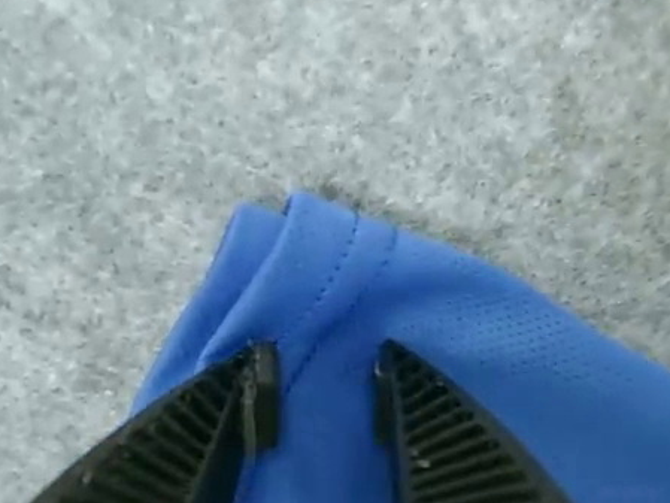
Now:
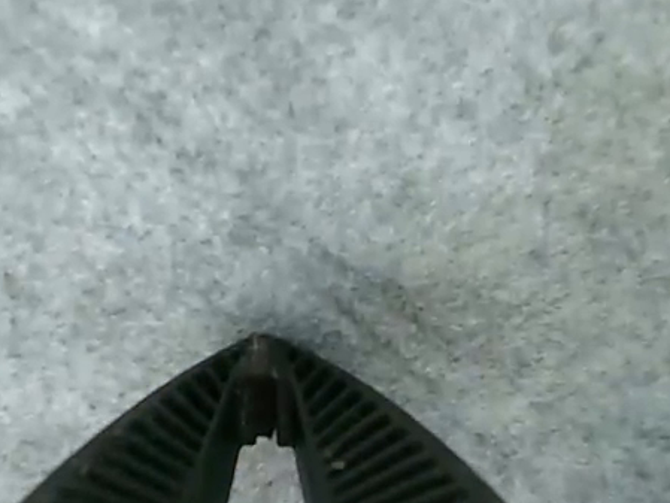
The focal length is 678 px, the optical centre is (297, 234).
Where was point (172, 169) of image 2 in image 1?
[21, 329]
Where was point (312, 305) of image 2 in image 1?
hidden
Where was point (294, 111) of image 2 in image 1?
[120, 269]
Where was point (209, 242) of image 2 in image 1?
[60, 389]
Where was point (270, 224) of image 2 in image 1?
[112, 368]
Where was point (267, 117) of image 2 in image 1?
[98, 276]
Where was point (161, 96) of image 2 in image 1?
[6, 268]
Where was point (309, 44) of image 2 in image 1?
[125, 214]
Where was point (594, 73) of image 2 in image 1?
[366, 214]
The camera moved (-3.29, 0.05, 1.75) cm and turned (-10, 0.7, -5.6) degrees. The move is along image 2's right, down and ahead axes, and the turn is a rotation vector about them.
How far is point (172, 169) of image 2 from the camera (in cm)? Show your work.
Match in image 1: (21, 329)
Lens distortion: small
Corrected for the turn = (21, 329) rotated by (10, -0.7, 5.6) degrees = (11, 183)
Shift in x = 11 - 172 = -161 px
Pixels from centre = 11 - 297 = -286 px
Depth = (focal length * move right - pixels from centre * move ahead) / shift = (678 * (-3.29) - (-286) * 1.75) / (-161) = (-2230.62 - (-500.5)) / (-161) = -1730.12 / (-161) = 10.7 cm
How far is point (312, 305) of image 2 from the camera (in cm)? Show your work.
Match in image 1: hidden, so can't triangulate
Depth by eye ≈ 11.6 cm
